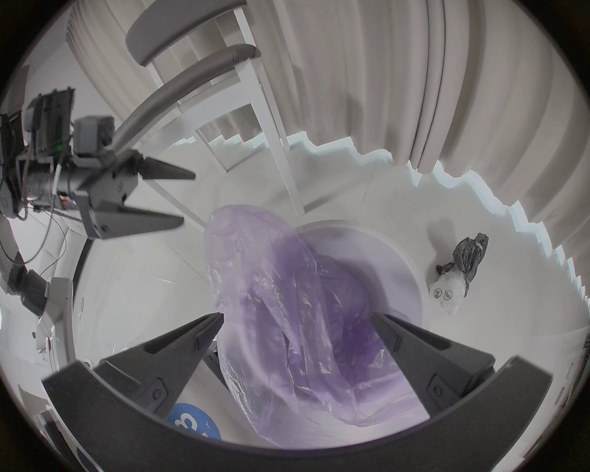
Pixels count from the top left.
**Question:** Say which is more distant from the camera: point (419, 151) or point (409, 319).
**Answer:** Point (419, 151).

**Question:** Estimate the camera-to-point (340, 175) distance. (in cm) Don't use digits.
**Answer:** Fifty-five centimetres.

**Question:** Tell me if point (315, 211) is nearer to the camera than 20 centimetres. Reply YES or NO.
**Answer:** NO.

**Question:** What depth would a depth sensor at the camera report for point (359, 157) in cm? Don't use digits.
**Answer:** Fifty-seven centimetres.

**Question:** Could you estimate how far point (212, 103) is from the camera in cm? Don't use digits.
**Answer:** Twenty centimetres.

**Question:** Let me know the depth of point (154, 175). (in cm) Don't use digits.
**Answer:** Fifteen centimetres.

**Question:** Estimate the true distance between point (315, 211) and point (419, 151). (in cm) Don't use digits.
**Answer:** Forty centimetres.

